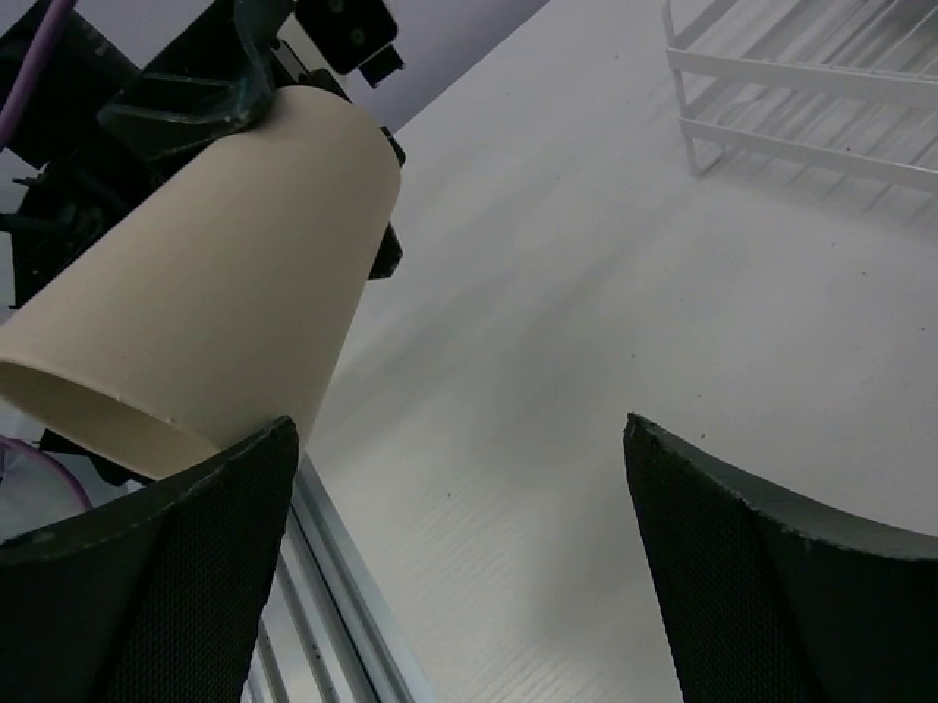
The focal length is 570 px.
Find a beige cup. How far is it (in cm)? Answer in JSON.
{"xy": [197, 325], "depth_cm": 13.3}
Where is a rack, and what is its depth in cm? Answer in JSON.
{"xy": [825, 84], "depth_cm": 29.7}
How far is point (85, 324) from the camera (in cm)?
12.3
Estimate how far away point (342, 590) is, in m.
0.37
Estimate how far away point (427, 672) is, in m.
0.32
